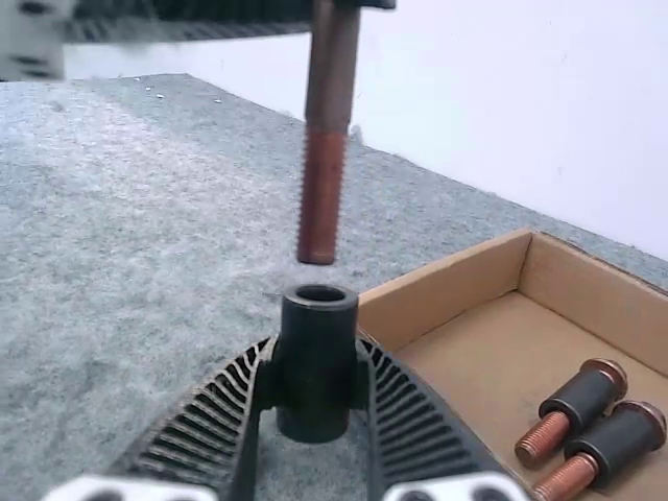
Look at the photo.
Prompt: Estimate how far from the lens the sleeve near (315, 334) is.
A: 11.3 cm
B: 7.9 cm
C: 5.5 cm
D: 3.8 cm
Response: A

Prompt: Estimate how far from the lens the spot at pixel (593, 307) is.
A: 26.0 cm
B: 76.0 cm
C: 44.5 cm
D: 15.2 cm
Response: A

Prompt: Estimate how far from the lens the spot at pixel (281, 365) is.
A: 47.3 cm
B: 11.8 cm
C: 23.7 cm
Response: B

Prompt: Estimate how far from the lens the spot at pixel (134, 285) is.
A: 93.5 cm
B: 46.8 cm
C: 11.7 cm
D: 23.4 cm
Response: D

